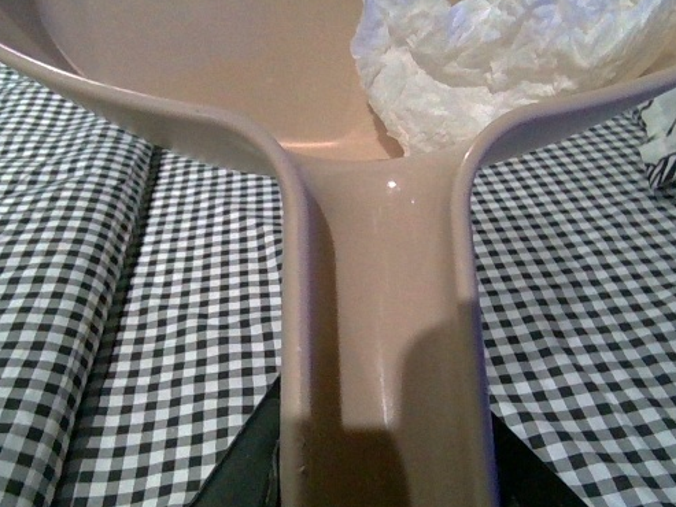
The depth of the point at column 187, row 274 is 59.8 centimeters.
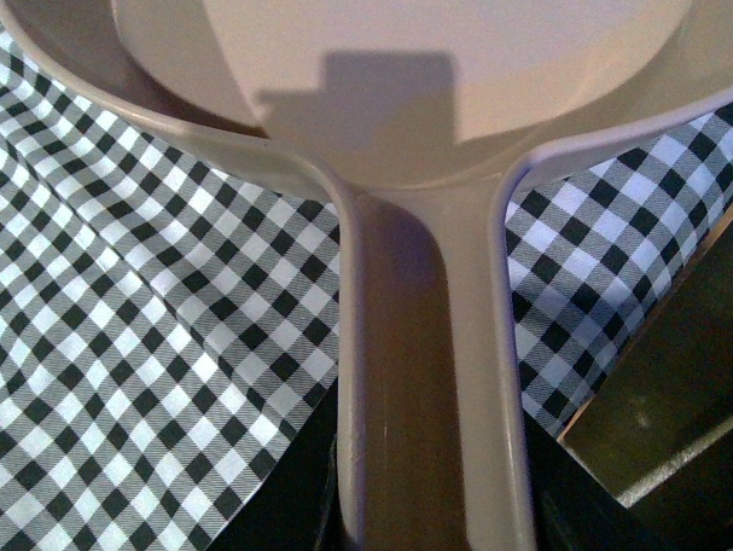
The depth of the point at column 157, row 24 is 17.1 centimeters.
